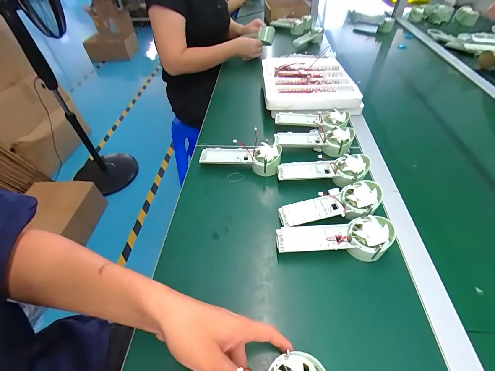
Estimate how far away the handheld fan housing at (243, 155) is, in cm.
53.5
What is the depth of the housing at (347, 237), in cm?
39.2
